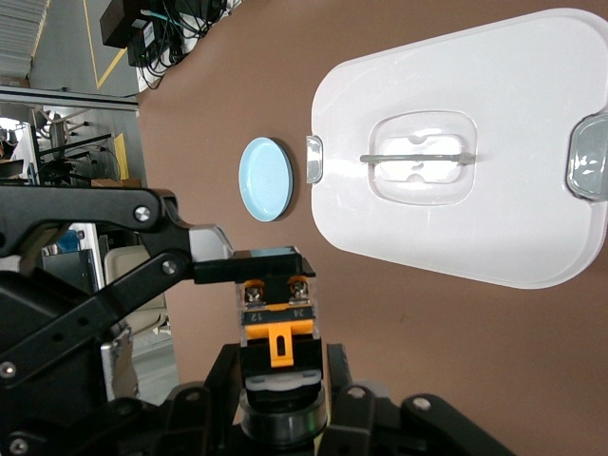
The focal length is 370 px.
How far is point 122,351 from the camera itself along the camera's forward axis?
0.449ft

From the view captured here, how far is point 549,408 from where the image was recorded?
1.520 feet

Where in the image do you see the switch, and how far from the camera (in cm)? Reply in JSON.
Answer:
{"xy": [275, 319], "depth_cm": 13.0}

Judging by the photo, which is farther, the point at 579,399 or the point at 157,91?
the point at 157,91

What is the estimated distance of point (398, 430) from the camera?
0.105m

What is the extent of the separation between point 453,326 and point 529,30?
39.3 cm

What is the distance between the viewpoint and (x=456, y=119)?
353 millimetres

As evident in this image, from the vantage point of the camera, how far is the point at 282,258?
0.133 meters

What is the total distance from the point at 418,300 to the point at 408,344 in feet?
0.265

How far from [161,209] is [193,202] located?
1.016 m

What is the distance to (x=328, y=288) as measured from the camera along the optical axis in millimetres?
726

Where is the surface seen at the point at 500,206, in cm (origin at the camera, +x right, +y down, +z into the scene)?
(17.7, -2.1, 33.4)

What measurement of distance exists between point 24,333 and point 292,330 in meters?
0.089

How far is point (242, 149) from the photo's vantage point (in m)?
0.874

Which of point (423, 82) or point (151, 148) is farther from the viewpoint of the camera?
point (151, 148)

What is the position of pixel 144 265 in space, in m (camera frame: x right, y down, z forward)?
(-0.056, 0.012, 0.127)

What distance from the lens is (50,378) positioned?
0.124 meters

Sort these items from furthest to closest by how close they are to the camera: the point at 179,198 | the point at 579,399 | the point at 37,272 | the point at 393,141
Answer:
1. the point at 179,198
2. the point at 579,399
3. the point at 393,141
4. the point at 37,272
